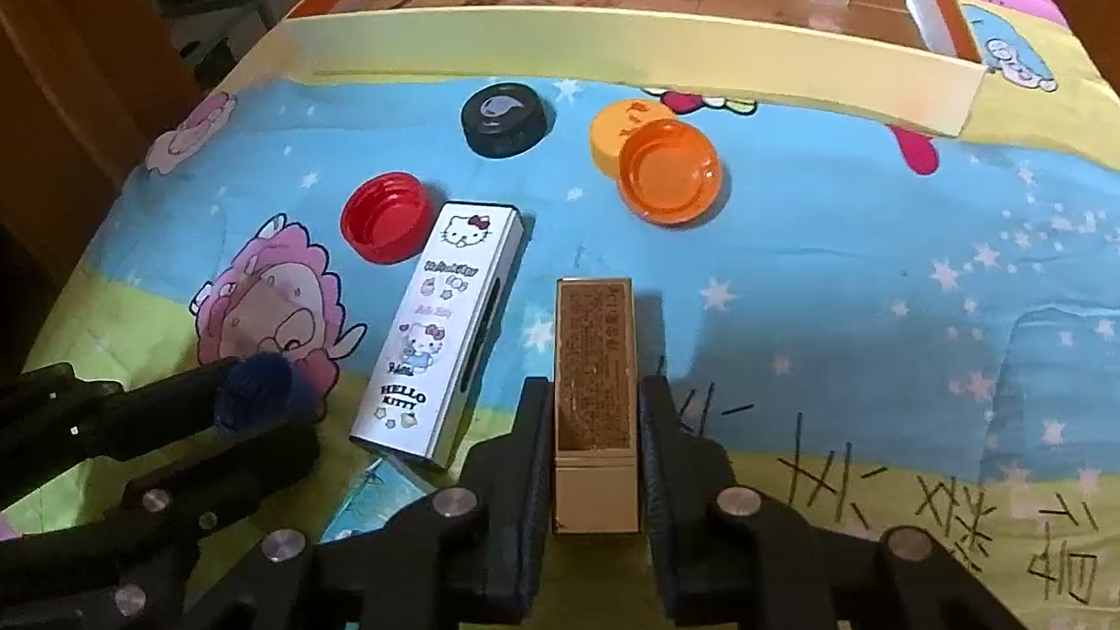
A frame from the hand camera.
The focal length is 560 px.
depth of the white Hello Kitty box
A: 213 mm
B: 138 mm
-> B
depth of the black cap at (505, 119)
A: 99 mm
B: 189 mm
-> B
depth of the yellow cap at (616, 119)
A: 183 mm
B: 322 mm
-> A
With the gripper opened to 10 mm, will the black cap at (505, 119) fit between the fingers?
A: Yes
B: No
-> B
